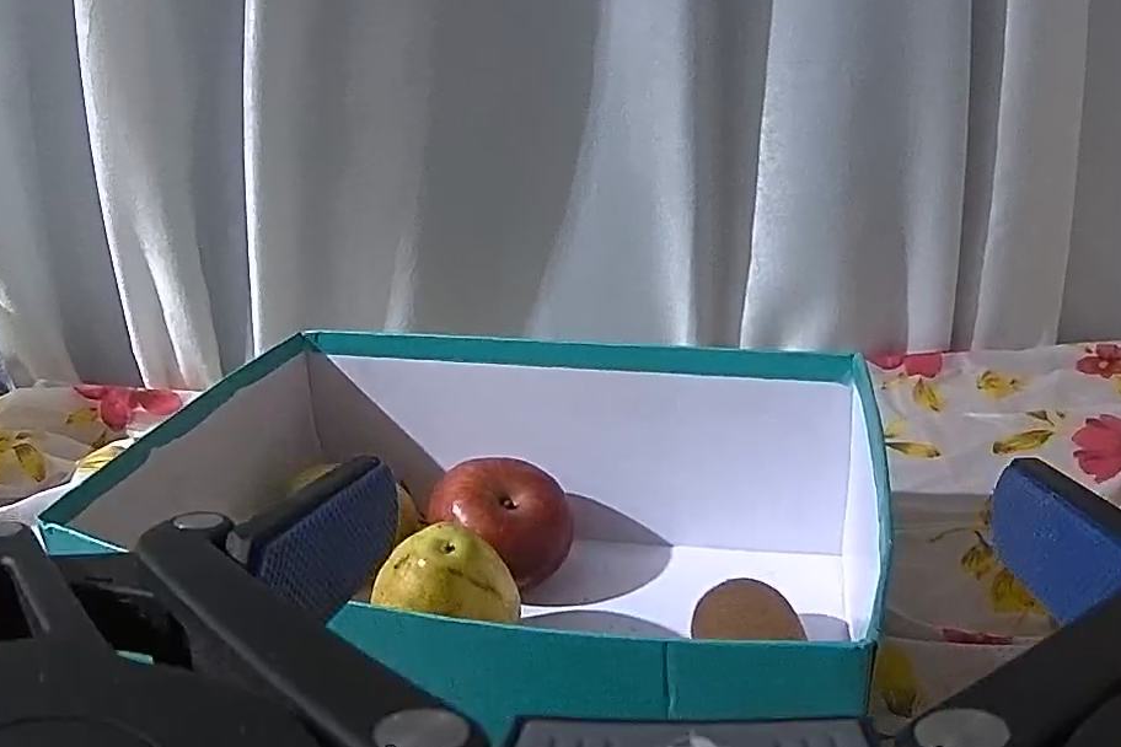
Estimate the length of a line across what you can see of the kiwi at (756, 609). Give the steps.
Real size ≈ 4.0 cm
Endpoints: (693, 609), (793, 609)
Size in the image = 793 - 693 = 100 px
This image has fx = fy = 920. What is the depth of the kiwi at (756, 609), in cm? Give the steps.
Distance = focal length × real size / size in the image = 920 × 4.0 / 100 = 36.8 cm
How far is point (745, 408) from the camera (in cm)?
41.9
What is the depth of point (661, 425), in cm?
42.8
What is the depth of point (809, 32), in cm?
57.9
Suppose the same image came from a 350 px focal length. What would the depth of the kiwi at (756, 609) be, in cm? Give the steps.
Distance = focal length × real size / size in the image = 350 × 4.0 / 100 = 14.0 cm
